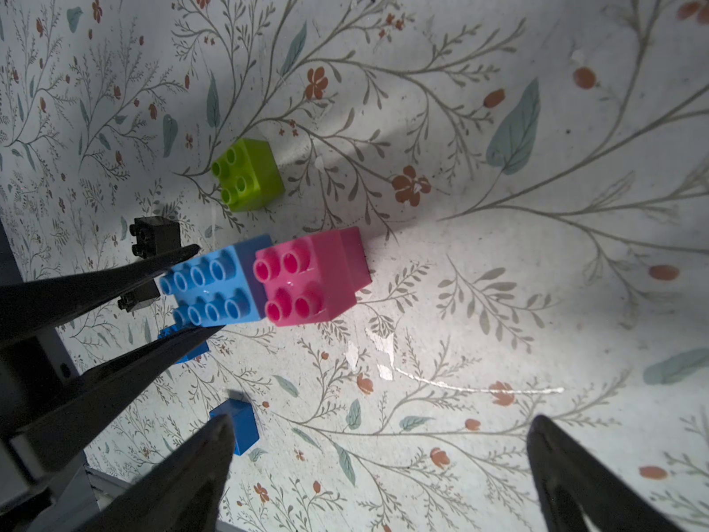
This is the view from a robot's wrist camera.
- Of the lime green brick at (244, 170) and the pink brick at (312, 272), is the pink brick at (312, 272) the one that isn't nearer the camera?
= no
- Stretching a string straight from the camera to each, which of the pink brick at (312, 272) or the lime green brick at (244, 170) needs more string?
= the lime green brick
